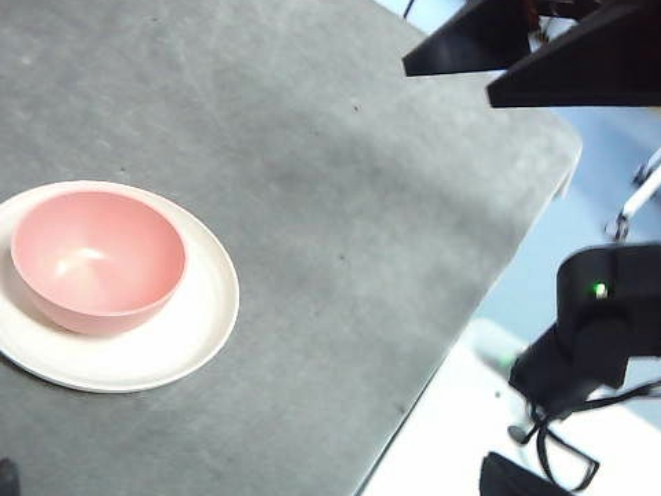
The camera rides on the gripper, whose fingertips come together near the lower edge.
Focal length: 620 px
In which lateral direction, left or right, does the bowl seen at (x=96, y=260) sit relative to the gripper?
Left
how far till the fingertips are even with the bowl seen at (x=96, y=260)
36.9 centimetres
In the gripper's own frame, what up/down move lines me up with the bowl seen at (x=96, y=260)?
Down by 5.3 centimetres
